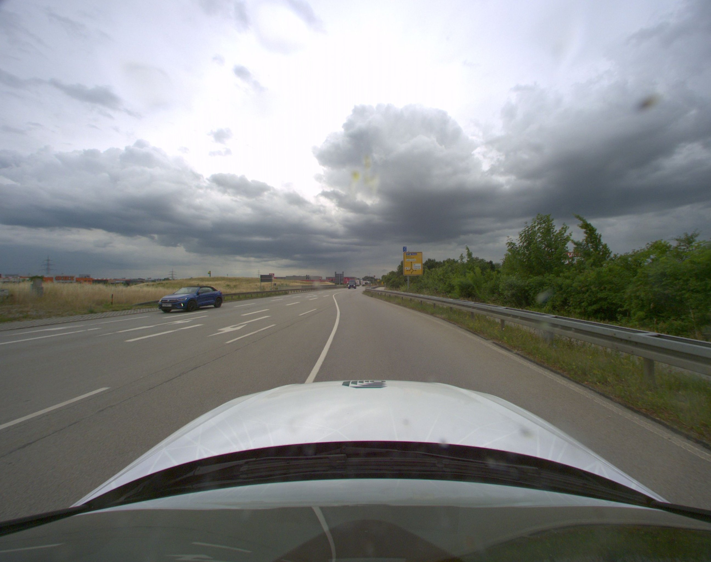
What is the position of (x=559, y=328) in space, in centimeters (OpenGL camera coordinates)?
(380, -92, -507)

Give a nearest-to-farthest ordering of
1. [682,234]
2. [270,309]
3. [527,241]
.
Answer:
1. [682,234]
2. [527,241]
3. [270,309]

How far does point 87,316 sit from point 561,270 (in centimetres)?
2405

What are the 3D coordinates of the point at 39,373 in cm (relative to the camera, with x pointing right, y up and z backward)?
(-585, -169, -484)

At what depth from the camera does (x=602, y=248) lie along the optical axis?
11.0 meters

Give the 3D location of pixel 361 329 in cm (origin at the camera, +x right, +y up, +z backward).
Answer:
(2, -160, -855)

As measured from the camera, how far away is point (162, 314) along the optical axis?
15014mm

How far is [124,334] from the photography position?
8652mm

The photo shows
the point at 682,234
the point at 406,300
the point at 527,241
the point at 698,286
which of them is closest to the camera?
the point at 698,286

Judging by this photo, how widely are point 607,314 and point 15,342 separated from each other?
19.0 metres

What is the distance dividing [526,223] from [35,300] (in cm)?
3138

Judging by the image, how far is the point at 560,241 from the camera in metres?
13.6

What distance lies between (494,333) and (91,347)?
1011 centimetres

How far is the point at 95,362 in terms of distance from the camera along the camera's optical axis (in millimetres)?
5455

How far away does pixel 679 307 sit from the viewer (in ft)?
23.1

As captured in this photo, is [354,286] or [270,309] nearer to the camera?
[270,309]

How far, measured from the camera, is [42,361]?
222 inches

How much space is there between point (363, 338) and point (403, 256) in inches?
1024

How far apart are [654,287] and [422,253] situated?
24.9 metres

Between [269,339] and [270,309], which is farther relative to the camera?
[270,309]

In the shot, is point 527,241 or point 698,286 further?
point 527,241

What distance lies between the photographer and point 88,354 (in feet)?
20.1

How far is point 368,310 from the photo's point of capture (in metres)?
14.3
